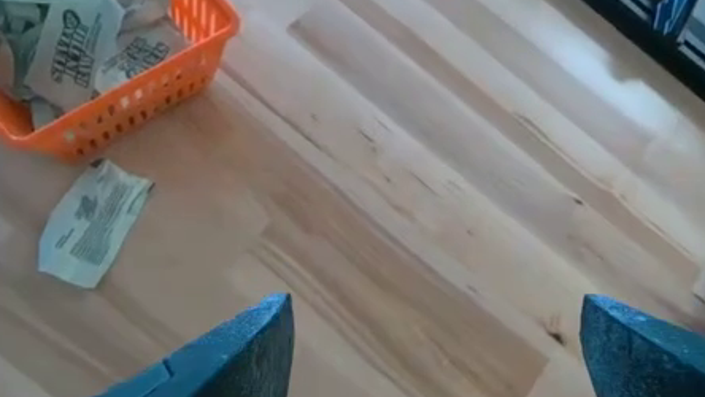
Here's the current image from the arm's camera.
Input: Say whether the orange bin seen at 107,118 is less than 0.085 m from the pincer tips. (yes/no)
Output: No
